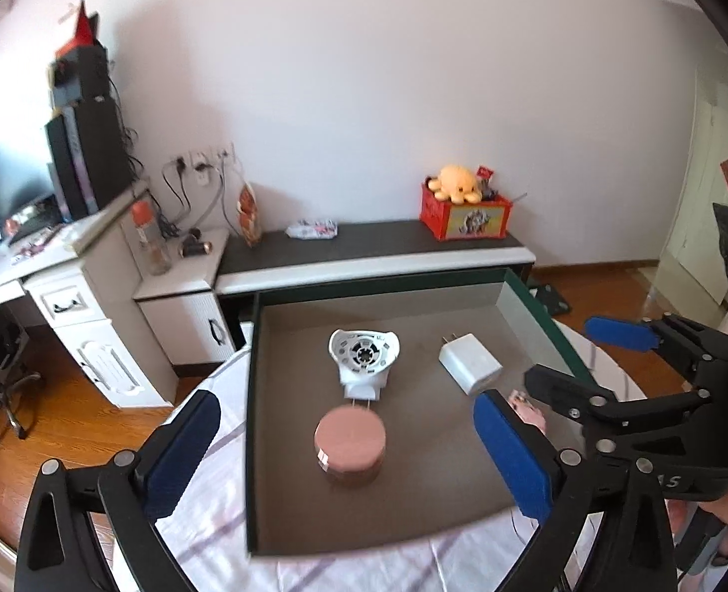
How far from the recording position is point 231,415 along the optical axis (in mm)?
240

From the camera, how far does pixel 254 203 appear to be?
3.495ft

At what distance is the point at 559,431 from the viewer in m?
0.223

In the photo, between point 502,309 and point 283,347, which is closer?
point 283,347

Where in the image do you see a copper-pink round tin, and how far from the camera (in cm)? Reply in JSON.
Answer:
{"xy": [350, 444], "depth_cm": 17.4}

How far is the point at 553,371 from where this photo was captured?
0.428 ft

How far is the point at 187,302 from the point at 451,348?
884 mm

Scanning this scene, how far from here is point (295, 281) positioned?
92.8 cm

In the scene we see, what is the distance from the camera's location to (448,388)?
0.882ft

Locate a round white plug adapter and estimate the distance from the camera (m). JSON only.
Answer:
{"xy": [364, 357], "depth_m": 0.245}

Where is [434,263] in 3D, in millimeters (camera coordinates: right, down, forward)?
(241, -112, 1027)

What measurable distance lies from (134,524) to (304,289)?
26.5cm

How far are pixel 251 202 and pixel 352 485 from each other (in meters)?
1.056

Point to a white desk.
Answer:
(67, 275)

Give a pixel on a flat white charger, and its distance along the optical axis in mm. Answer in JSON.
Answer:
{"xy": [472, 363], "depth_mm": 263}

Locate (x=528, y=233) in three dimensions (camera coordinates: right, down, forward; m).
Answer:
(0.906, -0.344, 1.493)

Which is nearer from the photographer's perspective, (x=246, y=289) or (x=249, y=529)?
(x=249, y=529)

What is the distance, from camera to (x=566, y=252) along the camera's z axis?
164.0 centimetres

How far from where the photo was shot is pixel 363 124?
1026 millimetres

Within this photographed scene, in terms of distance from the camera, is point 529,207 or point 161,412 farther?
point 529,207

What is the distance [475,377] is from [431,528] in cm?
13.3

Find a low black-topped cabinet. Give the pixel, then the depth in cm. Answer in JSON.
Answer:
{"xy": [377, 255], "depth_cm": 105.4}
